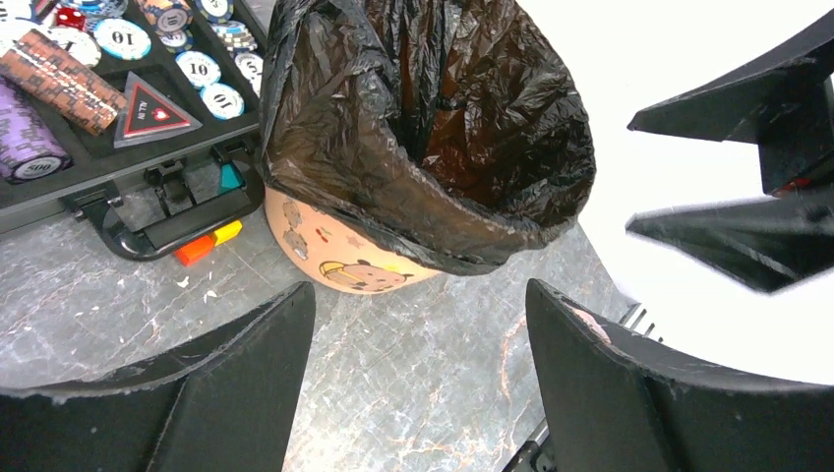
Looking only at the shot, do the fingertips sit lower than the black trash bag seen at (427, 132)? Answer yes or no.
Yes.
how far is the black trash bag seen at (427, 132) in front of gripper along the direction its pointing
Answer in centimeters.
26
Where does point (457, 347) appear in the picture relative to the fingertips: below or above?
Below.
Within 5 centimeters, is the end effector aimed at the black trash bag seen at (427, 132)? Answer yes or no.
No.
